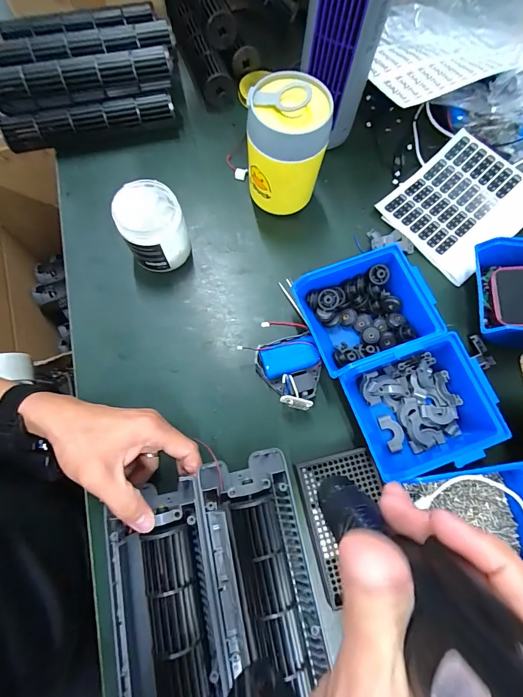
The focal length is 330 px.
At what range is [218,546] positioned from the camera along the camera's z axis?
29.2 centimetres

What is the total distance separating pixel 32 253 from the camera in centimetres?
99.0

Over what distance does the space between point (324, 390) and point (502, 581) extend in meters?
0.27

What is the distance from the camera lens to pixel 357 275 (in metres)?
0.41

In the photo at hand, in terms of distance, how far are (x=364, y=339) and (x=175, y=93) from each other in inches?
17.42

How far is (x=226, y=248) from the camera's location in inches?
17.48

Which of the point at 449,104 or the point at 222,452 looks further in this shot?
the point at 449,104

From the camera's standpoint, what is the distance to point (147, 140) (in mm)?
500

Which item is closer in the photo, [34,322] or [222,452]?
[222,452]

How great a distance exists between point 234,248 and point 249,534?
0.34 meters

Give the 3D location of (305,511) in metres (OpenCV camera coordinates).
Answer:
(0.045, 0.169, 0.345)

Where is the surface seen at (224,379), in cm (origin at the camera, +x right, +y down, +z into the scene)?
(-4.4, 3.7, 39.5)

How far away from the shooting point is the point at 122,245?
0.46 meters

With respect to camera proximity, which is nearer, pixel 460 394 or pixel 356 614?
pixel 356 614

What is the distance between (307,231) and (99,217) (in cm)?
29.2

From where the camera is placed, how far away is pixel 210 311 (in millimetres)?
422

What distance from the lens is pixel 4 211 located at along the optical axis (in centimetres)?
87.2

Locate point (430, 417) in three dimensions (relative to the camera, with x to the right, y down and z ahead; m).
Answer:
(0.192, 0.078, 0.378)

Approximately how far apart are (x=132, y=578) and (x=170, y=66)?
61.1 cm

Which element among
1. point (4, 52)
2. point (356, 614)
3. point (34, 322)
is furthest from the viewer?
point (34, 322)

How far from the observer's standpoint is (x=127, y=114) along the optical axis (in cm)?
47.1

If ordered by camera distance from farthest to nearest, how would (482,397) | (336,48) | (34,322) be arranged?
(34,322) > (336,48) > (482,397)

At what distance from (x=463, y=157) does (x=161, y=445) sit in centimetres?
56.2
